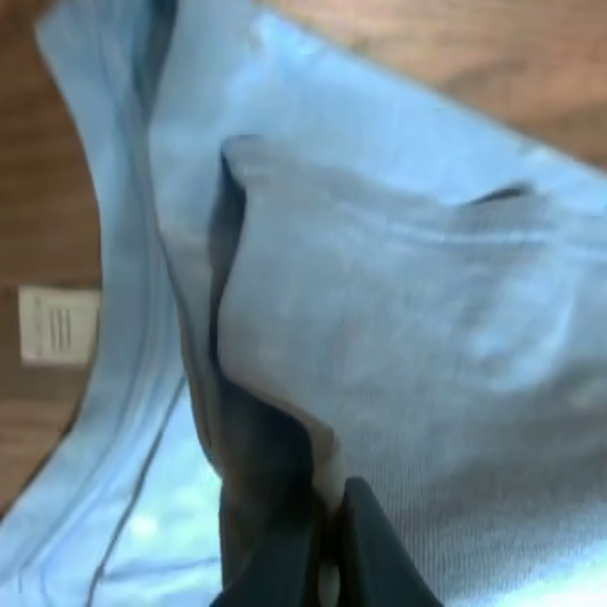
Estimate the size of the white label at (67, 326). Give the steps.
Physical size ≈ 2.3 cm
Edge pixels: (21, 326), (96, 326)
Apparent size = 96 - 21 = 75 px
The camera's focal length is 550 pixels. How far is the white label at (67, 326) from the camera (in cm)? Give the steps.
Depth = focal length × physical size / apparent size = 550 × 2.3 / 75 = 16.9 cm
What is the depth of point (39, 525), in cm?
20.1
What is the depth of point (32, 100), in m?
0.148
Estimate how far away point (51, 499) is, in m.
0.199
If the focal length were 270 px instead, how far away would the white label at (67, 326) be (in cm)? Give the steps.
Depth = focal length × physical size / apparent size = 270 × 2.3 / 75 = 8.3 cm
